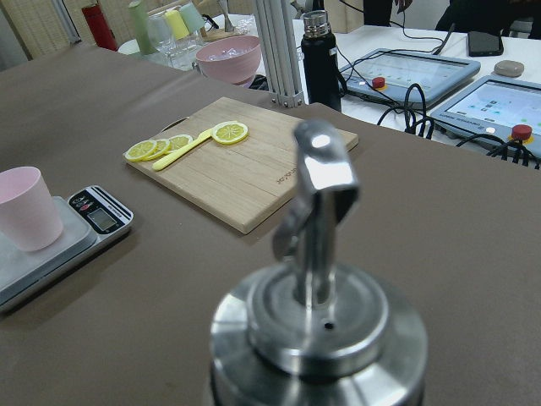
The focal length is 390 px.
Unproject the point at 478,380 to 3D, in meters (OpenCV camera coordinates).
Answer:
(0.162, 0.140, 0.305)

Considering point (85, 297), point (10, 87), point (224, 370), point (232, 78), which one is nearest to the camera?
point (224, 370)

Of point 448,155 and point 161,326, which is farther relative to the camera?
point 448,155

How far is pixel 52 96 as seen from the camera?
1064 millimetres

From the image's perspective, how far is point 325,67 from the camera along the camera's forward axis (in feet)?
2.551

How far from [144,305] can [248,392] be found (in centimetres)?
31.8

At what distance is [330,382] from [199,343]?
0.859 ft

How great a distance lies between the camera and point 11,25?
182.7cm

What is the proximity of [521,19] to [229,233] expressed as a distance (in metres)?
1.265

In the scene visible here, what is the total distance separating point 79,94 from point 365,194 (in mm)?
869

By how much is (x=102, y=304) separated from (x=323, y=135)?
396 millimetres

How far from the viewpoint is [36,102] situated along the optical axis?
1.053m

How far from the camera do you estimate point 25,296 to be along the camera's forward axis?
461 mm

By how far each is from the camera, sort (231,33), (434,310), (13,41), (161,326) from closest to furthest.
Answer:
(434,310), (161,326), (231,33), (13,41)

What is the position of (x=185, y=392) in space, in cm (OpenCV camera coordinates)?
(-7.6, 16.7, 34.4)

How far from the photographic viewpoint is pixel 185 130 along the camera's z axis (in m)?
0.705

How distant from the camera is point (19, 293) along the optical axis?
44.9cm

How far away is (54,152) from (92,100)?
0.251 meters

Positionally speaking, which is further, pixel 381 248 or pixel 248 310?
pixel 381 248

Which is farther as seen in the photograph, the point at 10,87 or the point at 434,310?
the point at 10,87

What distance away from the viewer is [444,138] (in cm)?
73.1

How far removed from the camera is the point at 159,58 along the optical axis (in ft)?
4.094

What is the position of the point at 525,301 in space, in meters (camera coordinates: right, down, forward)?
(0.226, 0.089, 0.347)
